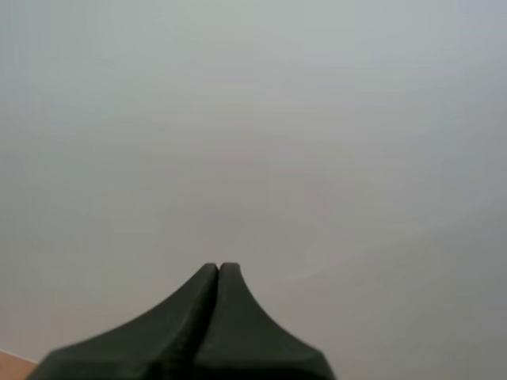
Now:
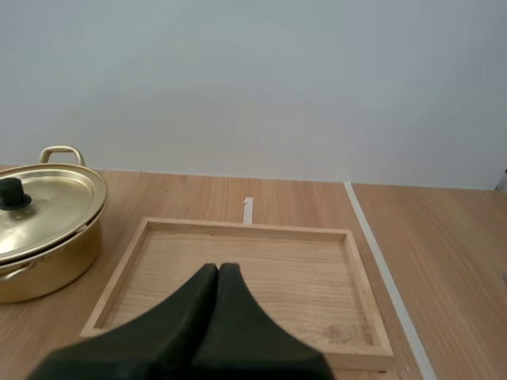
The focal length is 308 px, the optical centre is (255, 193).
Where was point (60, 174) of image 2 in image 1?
out of view
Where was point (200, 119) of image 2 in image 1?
out of view
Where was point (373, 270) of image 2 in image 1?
out of view
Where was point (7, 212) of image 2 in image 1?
out of view
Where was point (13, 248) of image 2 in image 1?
out of view
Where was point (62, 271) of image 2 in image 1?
out of view
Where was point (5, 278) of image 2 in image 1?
out of view
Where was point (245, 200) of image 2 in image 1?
out of view
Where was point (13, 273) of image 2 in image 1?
out of view
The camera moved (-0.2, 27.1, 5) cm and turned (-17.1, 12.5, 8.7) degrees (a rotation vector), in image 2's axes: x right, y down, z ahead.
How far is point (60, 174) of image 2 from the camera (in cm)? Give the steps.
Match in image 1: out of view, so can't triangulate
Depth by eye ≈ 37.0 cm
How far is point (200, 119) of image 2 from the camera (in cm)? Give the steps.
Match in image 1: out of view, so can't triangulate
Depth by eye ≈ 46.4 cm
